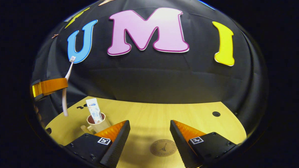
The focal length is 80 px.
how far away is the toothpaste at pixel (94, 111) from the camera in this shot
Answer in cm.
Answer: 22.9 cm
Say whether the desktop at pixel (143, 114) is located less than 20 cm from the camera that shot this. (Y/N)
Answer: N
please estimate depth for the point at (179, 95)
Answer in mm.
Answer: 429 mm
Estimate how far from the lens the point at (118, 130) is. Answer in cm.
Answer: 9.9 cm
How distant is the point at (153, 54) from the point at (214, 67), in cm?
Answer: 32.0 cm
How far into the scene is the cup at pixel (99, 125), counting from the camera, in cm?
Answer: 19.3 cm
